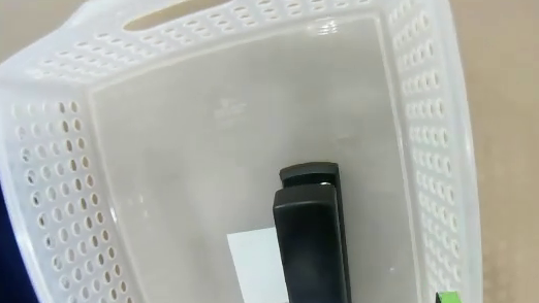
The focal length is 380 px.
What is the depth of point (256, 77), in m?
0.196
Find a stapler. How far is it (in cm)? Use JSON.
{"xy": [314, 277], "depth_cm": 17.9}
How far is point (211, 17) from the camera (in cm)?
15.7
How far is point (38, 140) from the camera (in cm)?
16.5
